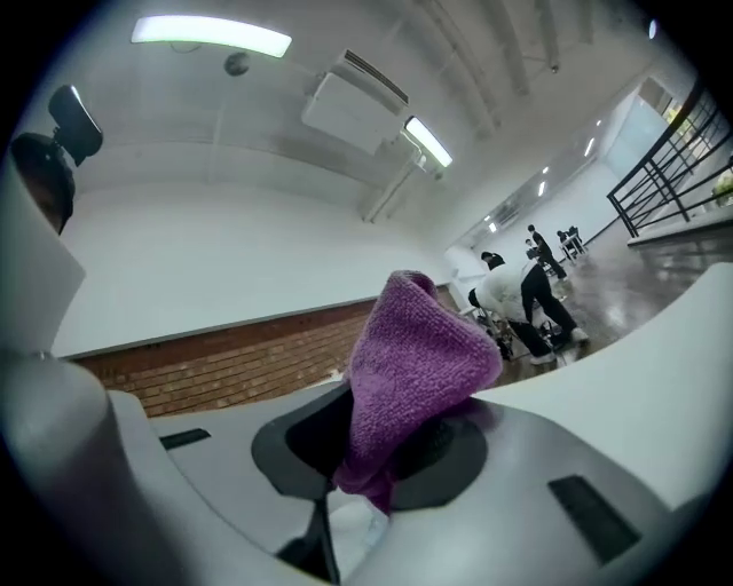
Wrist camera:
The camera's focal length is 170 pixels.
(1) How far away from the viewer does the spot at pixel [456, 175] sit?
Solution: 2.91 m
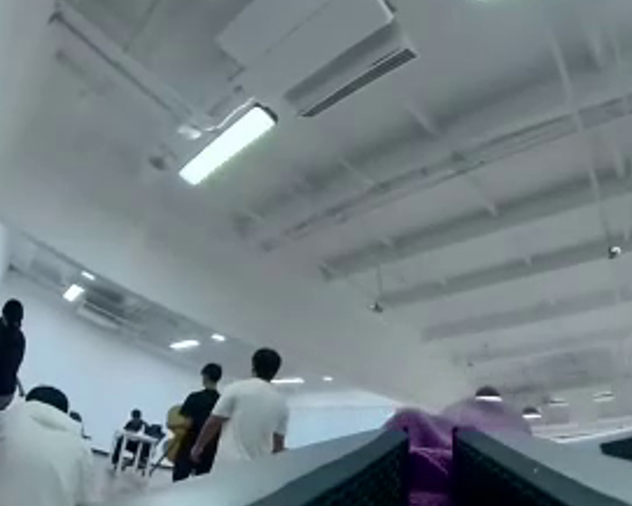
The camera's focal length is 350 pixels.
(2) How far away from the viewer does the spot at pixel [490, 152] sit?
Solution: 2.63 m
